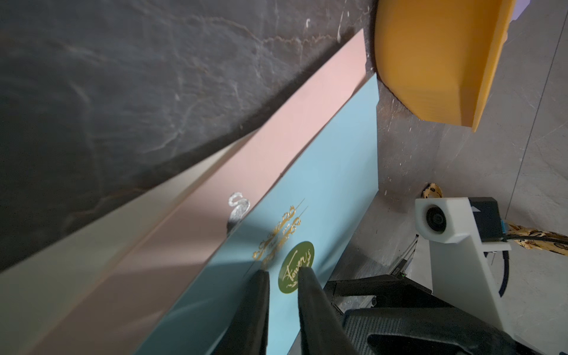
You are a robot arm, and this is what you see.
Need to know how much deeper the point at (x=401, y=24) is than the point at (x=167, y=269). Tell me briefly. It's 2.2 inches farther away.
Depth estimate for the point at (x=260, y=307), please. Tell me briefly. About 2.9 inches.
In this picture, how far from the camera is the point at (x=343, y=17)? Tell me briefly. That's 4.3 inches.
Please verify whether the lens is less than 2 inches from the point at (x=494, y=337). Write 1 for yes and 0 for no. 0
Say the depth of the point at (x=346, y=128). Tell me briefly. I'd say 5.1 inches.
